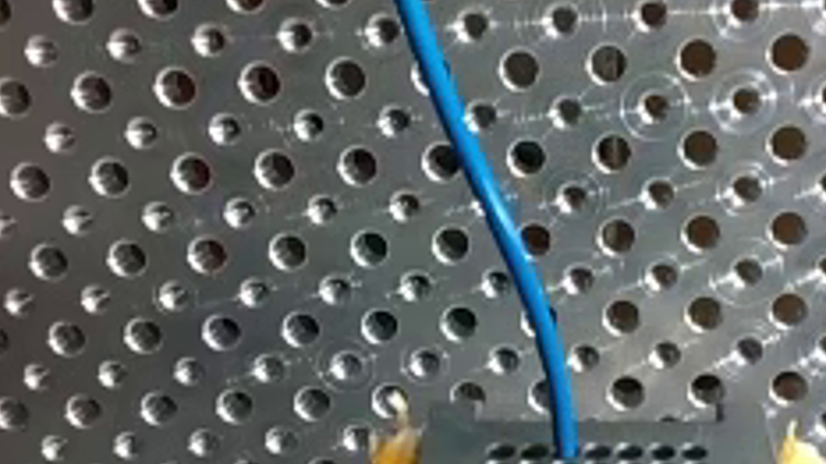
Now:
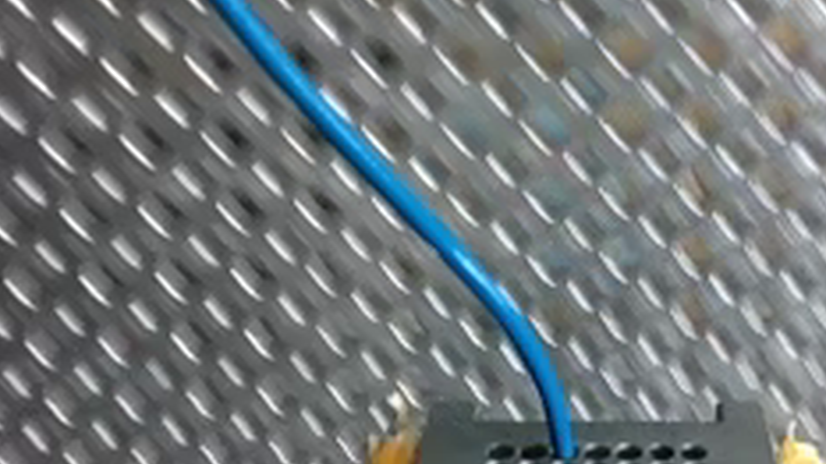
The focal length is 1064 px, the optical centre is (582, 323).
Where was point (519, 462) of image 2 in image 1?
on the gripper
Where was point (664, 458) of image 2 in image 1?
on the gripper
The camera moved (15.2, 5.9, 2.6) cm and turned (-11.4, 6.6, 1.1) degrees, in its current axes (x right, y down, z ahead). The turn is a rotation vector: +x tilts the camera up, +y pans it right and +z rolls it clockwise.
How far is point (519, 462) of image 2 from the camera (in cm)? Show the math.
Same point in image 1: it moves with the camera, so can't triangulate
Depth ≈ 12.1 cm
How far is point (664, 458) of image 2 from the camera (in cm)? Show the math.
Same point in image 1: it moves with the camera, so can't triangulate
Depth ≈ 12.3 cm
